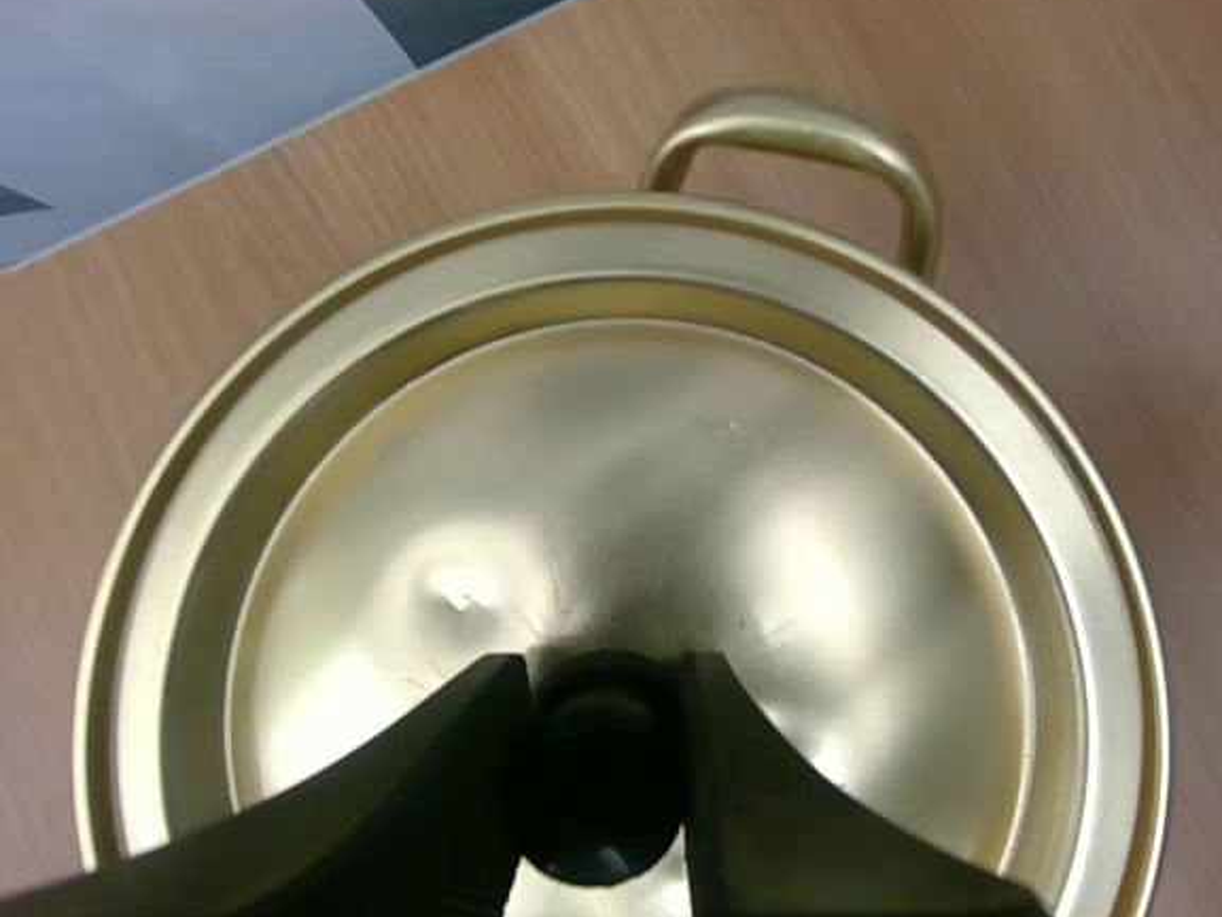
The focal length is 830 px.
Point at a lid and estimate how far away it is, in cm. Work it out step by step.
Location: (658, 423)
Edges: (167, 449), (1133, 558)
Size in the image = sqrt((1133 - 167)^2 + (558 - 449)^2) = 972 px
Physical size ≈ 16.1 cm
Depth = focal length * physical size / size in the image = 830 * 16.1 / 972 = 13.7 cm
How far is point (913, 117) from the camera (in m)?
0.226
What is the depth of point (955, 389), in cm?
13.7
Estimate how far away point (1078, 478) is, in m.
0.135
